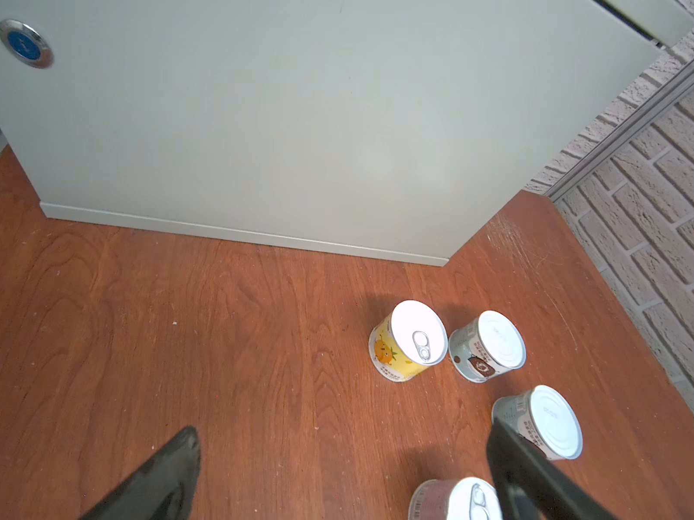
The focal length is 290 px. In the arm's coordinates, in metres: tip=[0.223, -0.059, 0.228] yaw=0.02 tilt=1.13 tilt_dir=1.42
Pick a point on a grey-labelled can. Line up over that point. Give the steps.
Grey-labelled can: pixel (487, 349)
Where the gripper would land: (255, 482)
Error right in the picture ~ 0.254 m
Error up in the picture ~ 0.127 m
Picture right, in the arm's axes = (cos(yaw), sin(yaw)) = (cos(0.02), sin(0.02)) = (1.000, 0.020)
Picture up, in the arm's axes = (-sin(yaw), cos(yaw)) = (-0.020, 1.000)
Move = error right * picture right + error up * picture up = 0.254 * (1.000, 0.020) + 0.127 * (-0.020, 1.000) = (0.251, 0.132) m
Goal = tip + move = (0.223, -0.059) + (0.251, 0.132) = (0.474, 0.073) m
Length of the move = sqrt(0.251**2 + 0.132**2) = 0.284 m
Lined up before moving (within 0.02 m)? 0.284 >= 0.02, so no
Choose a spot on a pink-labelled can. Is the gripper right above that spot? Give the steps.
Pink-labelled can: pixel (455, 499)
Where the gripper would land: (255, 482)
Error right in the picture ~ 0.167 m
Error up in the picture ~ -0.013 m
Picture right, in the arm's axes = (cos(yaw), sin(yaw)) = (cos(0.02), sin(0.02)) = (1.000, 0.020)
Picture up, in the arm's axes = (-sin(yaw), cos(yaw)) = (-0.020, 1.000)
Move = error right * picture right + error up * picture up = 0.167 * (1.000, 0.020) + (-0.013) * (-0.020, 1.000) = (0.167, -0.010) m
Goal = tip + move = (0.223, -0.059) + (0.167, -0.010) = (0.390, -0.069) m
Length of the move = sqrt(0.167**2 + (-0.010)**2) = 0.167 m
Lined up (within 0.02 m)? 0.167 >= 0.02, so no
